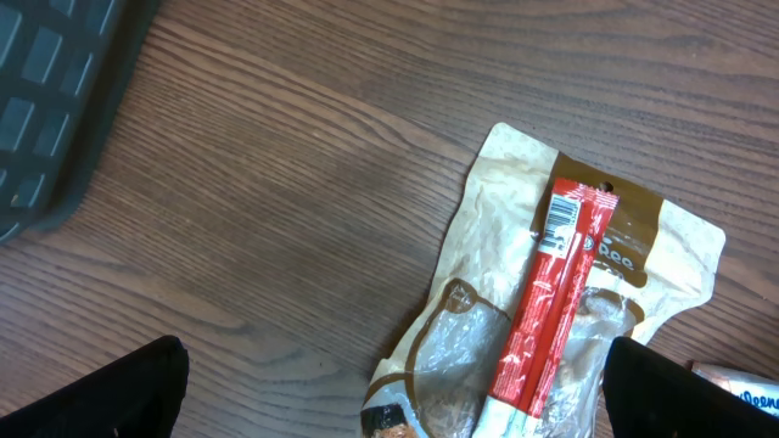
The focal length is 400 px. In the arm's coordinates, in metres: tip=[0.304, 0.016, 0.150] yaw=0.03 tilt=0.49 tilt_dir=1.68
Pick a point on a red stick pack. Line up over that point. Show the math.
Red stick pack: at (582, 206)
Going straight down, the gripper lands at: (400, 281)
Error right in the picture ≈ 0.099 m
Error up in the picture ≈ 0.046 m
Picture right, in the arm's axes = (cos(yaw), sin(yaw)) = (cos(0.03), sin(0.03)) = (1.000, 0.030)
Picture up, in the arm's axes = (-sin(yaw), cos(yaw)) = (-0.030, 1.000)
Move = error right · picture right + error up · picture up = 0.099 · (1.000, 0.030) + 0.046 · (-0.030, 1.000) = (0.098, 0.049) m
Goal = tip + move = (0.304, 0.016) + (0.098, 0.049) = (0.402, 0.065) m
Distance to move = √(0.098² + 0.049²) = 0.110 m
Already lined up (within 0.02 m)? 0.110 ≥ 0.02, so no
